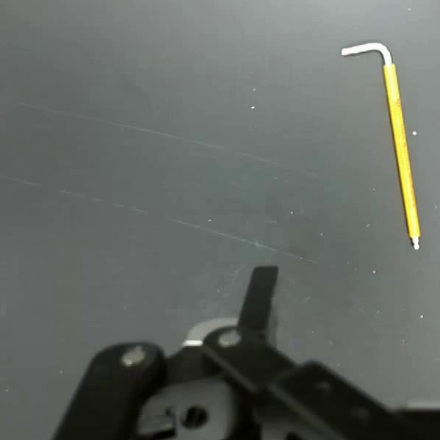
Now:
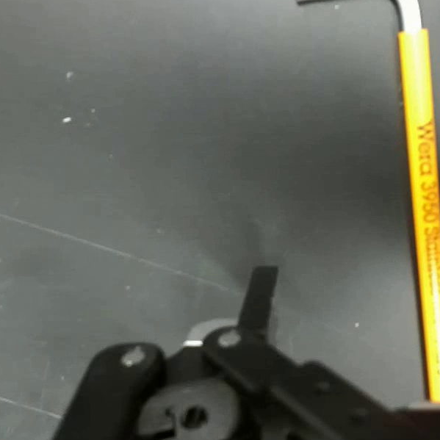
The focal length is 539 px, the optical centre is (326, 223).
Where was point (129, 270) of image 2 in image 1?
[276, 170]
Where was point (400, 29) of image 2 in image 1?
[384, 65]
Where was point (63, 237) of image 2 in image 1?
[249, 157]
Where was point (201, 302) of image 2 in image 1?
[307, 183]
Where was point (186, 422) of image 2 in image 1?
on the gripper
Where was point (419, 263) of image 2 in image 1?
[398, 159]
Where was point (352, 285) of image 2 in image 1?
[371, 171]
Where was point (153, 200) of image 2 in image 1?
[286, 139]
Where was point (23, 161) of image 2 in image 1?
[234, 125]
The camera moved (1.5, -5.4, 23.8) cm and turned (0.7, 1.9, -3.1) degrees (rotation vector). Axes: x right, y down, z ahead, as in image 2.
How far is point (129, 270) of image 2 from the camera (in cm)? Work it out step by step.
Match in image 1: (276, 170)
Lens distortion: small
With the camera's turn undone = (276, 170) rotated by (-0.7, -1.9, 3.1) degrees = (261, 173)
Disparity in x = 261 - 129 = 132 px
Pixels from centre = 261 - 326 = -65 px
Depth = (focal length * move right - pixels from centre * move ahead) / disparity = (539 * 1.5 - (-65) * 23.8) / 132 = (808.5 - (-1547)) / 132 = 2355.5 / 132 = 17.8 cm
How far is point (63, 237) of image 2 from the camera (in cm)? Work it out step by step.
Match in image 1: (249, 157)
Lens distortion: small
With the camera's turn undone = (249, 157) rotated by (-0.7, -1.9, 3.1) degrees = (234, 159)
Disparity in x = 234 - 63 = 171 px
Pixels from centre = 234 - 326 = -92 px
Depth = (focal length * move right - pixels from centre * move ahead) / disparity = (539 * 1.5 - (-92) * 23.8) / 171 = (808.5 - (-2189.6)) / 171 = 2998.1 / 171 = 17.5 cm
